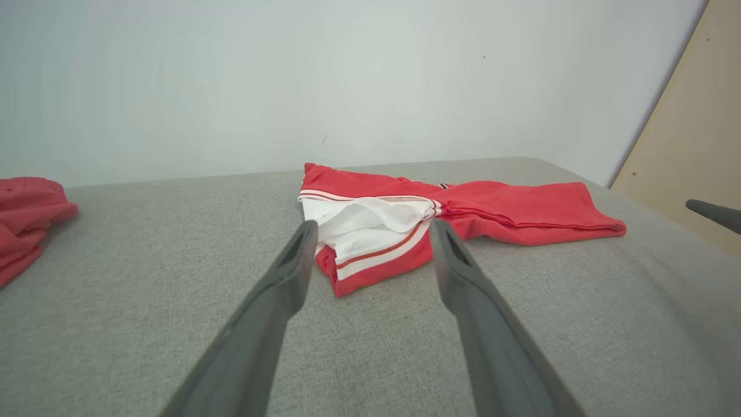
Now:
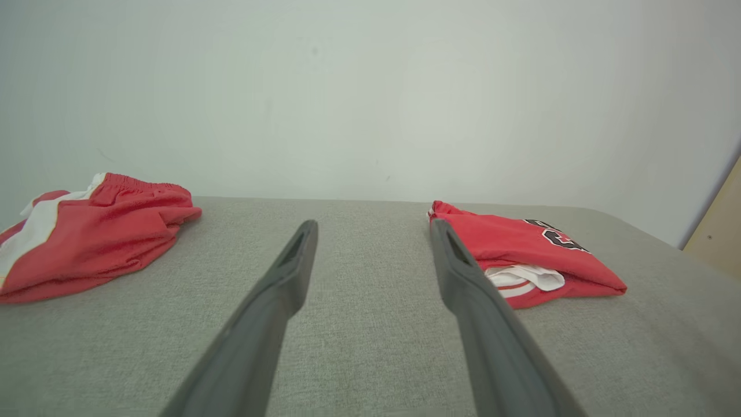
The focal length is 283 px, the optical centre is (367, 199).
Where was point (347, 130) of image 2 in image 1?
[265, 89]
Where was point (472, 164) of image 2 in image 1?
[409, 121]
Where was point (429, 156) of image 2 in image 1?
[363, 115]
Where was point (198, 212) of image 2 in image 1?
[71, 209]
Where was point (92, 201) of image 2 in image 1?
out of view
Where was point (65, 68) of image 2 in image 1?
out of view
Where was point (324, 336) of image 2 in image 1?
hidden
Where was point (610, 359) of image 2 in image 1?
[549, 316]
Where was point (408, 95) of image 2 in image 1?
[334, 45]
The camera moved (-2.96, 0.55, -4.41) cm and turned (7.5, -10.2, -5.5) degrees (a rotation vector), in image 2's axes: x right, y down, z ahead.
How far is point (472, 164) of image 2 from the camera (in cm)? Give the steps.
Match in image 1: (409, 121)
Lens distortion: small
Without the rotation = (409, 121) rotated by (-7.5, 10.2, 5.5) degrees = (466, 164)
Shift in x = 466 - 472 = -6 px, too small to triangulate
Depth ≈ 69.9 cm
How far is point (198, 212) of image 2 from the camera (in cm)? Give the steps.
Match in image 1: (71, 209)
Lens distortion: too large to triangulate
Depth ≈ 36.3 cm
